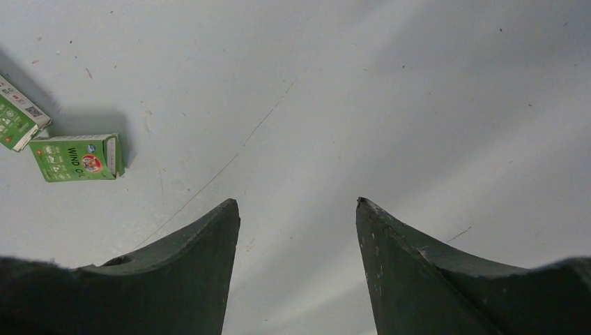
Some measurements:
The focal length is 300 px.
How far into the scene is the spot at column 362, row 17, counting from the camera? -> 0.204 meters
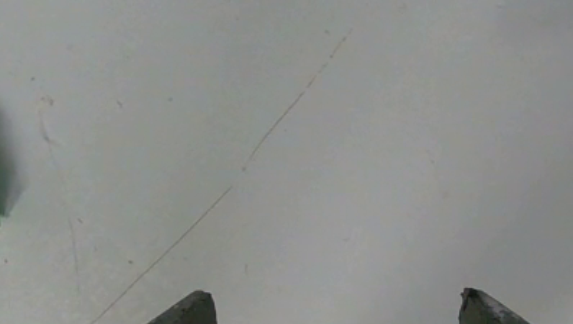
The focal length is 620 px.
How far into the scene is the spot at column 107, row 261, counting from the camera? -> 0.263 meters
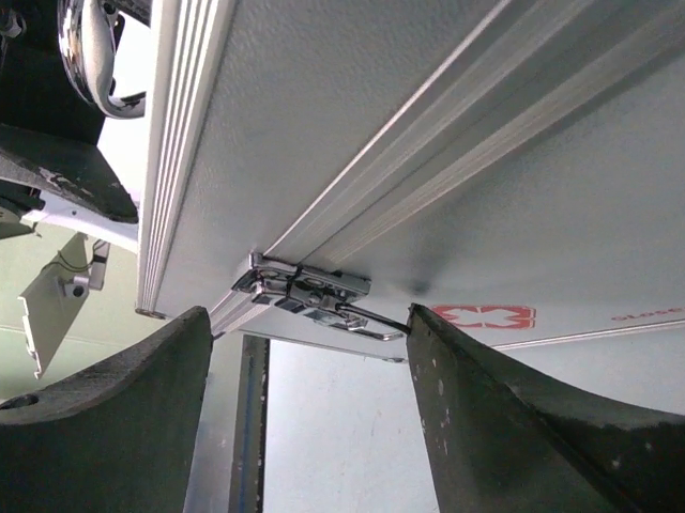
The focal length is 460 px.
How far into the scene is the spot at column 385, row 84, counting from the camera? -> 0.069 meters
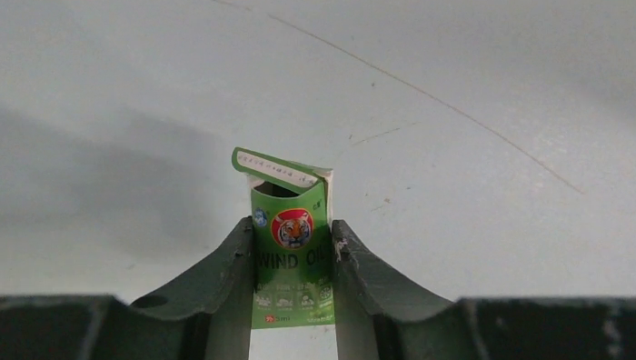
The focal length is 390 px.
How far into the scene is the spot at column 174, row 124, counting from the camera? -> 0.163 meters
